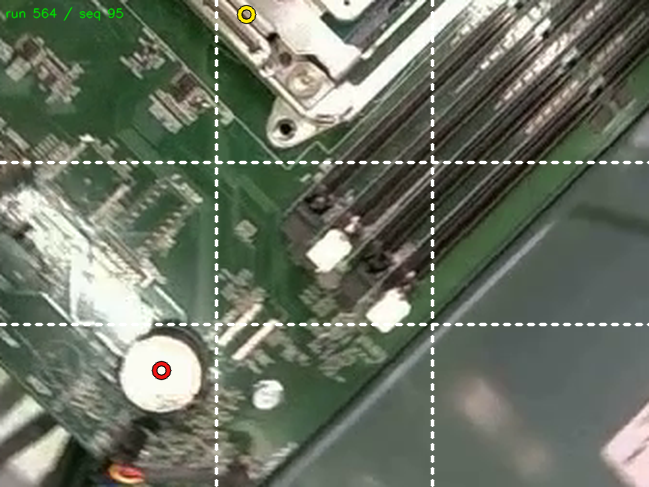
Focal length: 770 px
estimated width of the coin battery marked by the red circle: 22 millimeters.
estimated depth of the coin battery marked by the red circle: 194 millimeters.
